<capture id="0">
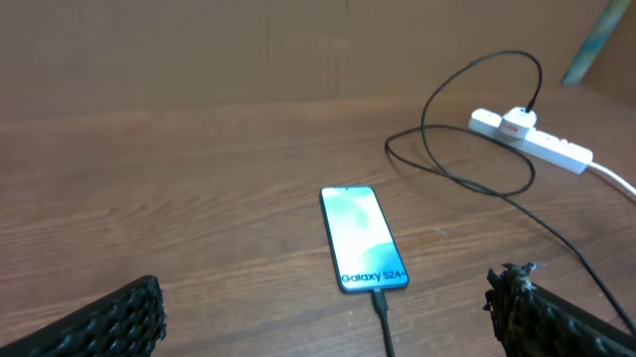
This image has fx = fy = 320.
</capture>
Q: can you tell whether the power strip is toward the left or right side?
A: Right
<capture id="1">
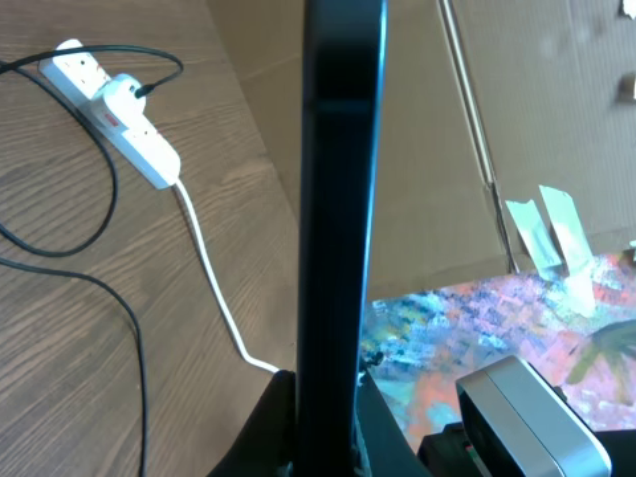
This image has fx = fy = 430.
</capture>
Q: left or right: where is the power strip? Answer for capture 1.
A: Left
